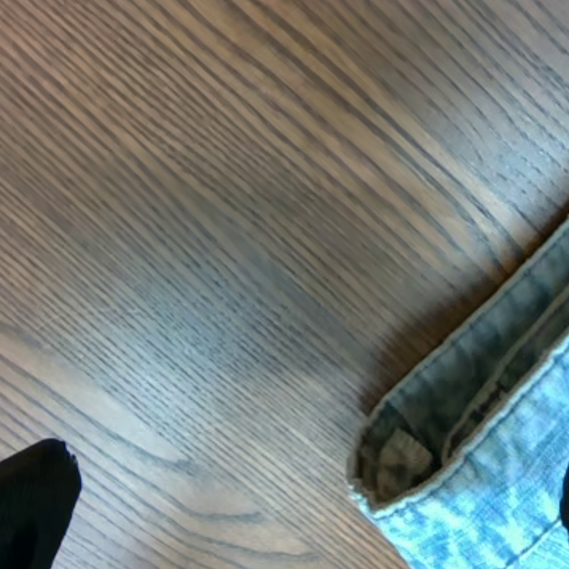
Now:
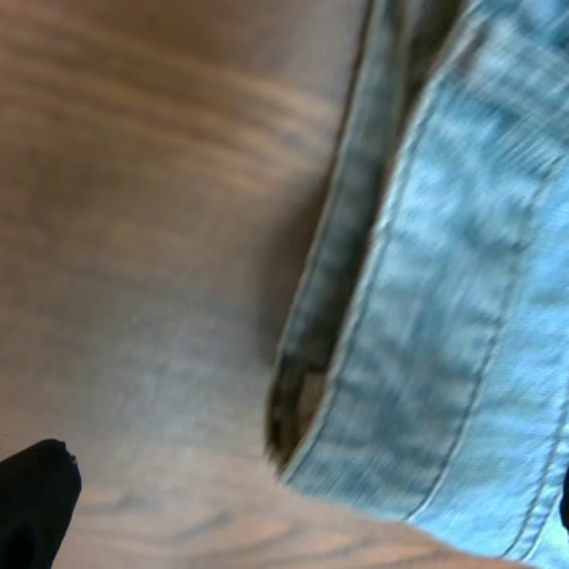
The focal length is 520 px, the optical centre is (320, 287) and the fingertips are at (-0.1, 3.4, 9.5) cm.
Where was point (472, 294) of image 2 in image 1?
out of view
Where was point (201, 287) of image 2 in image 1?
[347, 320]
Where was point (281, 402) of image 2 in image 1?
[369, 443]
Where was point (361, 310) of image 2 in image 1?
[510, 409]
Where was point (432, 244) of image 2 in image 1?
out of view
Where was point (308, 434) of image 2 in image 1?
[422, 488]
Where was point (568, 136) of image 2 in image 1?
out of view
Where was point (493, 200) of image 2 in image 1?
out of view
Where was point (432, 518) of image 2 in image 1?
out of view
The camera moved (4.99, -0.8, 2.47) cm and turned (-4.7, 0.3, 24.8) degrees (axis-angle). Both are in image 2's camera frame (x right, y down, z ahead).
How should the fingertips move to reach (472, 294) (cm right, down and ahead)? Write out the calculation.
Match in image 1: out of view, so can't triangulate
Depth ~ 12.6 cm
Right of the camera = (x - centre x) * depth / focal length = (472 - 320) * 12.6 / 520 = 3.7 cm
Down from the camera = (y - centre y) * depth / focal length = (294 - 287) * 12.6 / 520 = 0.2 cm
Offset = (right, down, depth) - fingertips = (3.7, 0.2, 12.6) - (-0.1, 3.4, 9.5) = (3.8, -3.2, 3.1) cm
Between the fingers? no
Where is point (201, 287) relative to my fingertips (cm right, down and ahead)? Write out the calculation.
Match in image 1: (347, 320)
Lens distortion: small
Corrected for the turn = (347, 320) rotated by (4.7, -0.3, -24.8) degrees = (347, 265)
Parallax in x = 347 - 201 = 146 px
Pixels from centre = 347 - 320 = 27 px
Depth = (focal length * move right - pixels from centre * move ahead) / parallax = (520 * 4.99 - 27 * 2.47) / 146 = (2594.8 - 66.69) / 146 = 2528.11 / 146 = 17.3 cm
Right of the camera = (x - centre x) * depth / focal length = (201 - 320) * 17.3 / 520 = -4.0 cm
Down from the camera = (y - centre y) * depth / focal length = (287 - 287) * 17.3 / 520 = 0.0 cm
Offset = (right, down, depth) - fingertips = (-4.0, 0.0, 17.3) - (-0.1, 3.4, 9.5) = (-3.9, -3.4, 7.8) cm
Between the fingers? no
